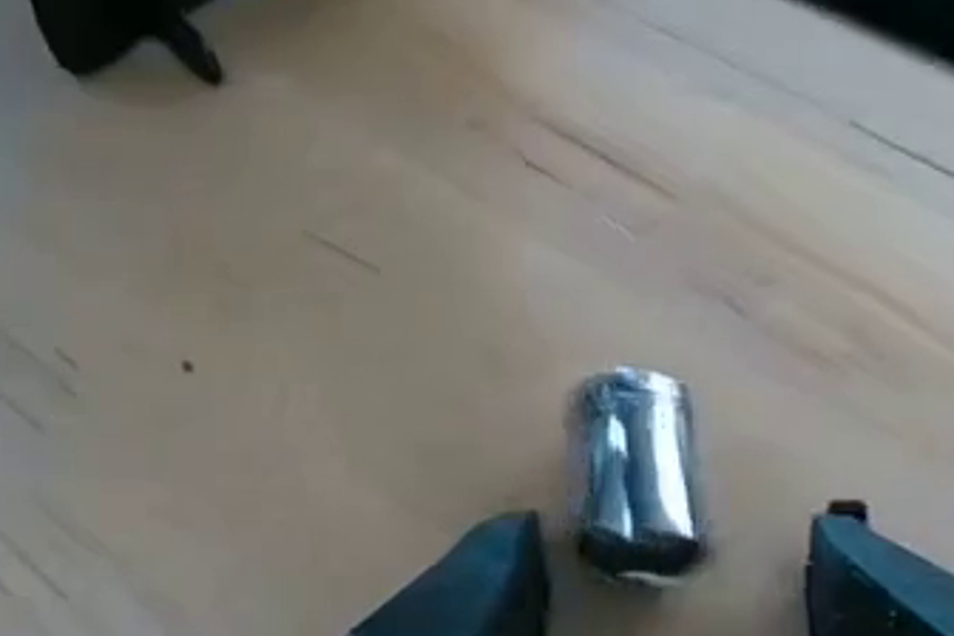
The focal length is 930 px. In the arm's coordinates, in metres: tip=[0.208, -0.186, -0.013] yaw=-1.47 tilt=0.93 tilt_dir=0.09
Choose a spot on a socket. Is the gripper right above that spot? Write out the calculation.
Socket: at (631, 475)
Spot straight below the gripper: (675, 552)
Offset right in the picture ≈ -0.005 m
Offset up in the picture ≈ 0.006 m
Picture right, in the arm's axes = (cos(yaw), sin(yaw)) = (cos(-1.47), sin(-1.47)) = (0.101, -0.995)
Picture up, in the arm's axes = (-sin(yaw), cos(yaw)) = (0.995, 0.101)
Move = offset right × picture right + offset up × picture up = -0.005 × (0.101, -0.995) + 0.006 × (0.995, 0.101) = (0.005, 0.006) m
Goal = tip + move = (0.208, -0.186) + (0.005, 0.006) = (0.213, -0.180) m
Distance to move = √(0.005² + 0.006²) = 0.008 m
Lined up (within 0.02 m)? 0.008 < 0.02, so yes
